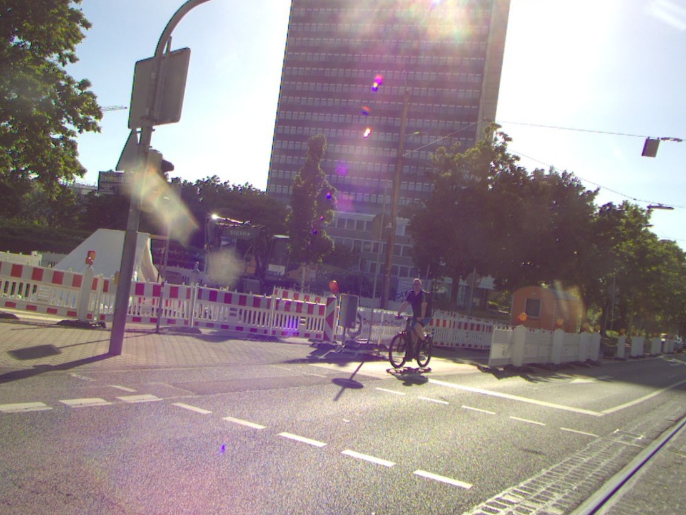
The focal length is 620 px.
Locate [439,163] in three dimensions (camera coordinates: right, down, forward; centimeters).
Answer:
(477, -451, 3131)

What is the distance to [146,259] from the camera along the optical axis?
19.6 metres

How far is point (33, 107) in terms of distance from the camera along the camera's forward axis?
21497mm

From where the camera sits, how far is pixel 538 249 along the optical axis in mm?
38735

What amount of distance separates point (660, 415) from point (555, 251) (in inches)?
1101

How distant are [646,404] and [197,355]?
917 centimetres

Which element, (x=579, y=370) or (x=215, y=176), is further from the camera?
(x=215, y=176)

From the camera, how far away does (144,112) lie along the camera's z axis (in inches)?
396

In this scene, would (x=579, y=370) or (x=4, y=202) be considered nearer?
(x=579, y=370)

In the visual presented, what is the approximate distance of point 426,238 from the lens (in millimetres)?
31132

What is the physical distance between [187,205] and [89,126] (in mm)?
29987

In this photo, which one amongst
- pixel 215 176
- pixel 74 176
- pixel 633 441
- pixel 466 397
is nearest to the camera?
pixel 633 441

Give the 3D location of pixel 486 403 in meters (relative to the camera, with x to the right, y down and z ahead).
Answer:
(2.24, 2.22, 9.89)

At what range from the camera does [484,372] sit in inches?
585

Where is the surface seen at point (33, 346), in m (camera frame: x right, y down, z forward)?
(-4.44, 1.24, 8.51)

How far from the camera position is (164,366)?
8.91 meters

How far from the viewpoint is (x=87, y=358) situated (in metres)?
8.45

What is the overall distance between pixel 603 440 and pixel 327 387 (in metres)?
3.72

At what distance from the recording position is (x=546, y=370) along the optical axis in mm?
18100

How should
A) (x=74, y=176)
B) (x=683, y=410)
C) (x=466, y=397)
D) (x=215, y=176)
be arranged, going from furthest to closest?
(x=215, y=176), (x=74, y=176), (x=683, y=410), (x=466, y=397)

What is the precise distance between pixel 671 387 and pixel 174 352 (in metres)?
14.7

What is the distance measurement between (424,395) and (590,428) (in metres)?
2.37
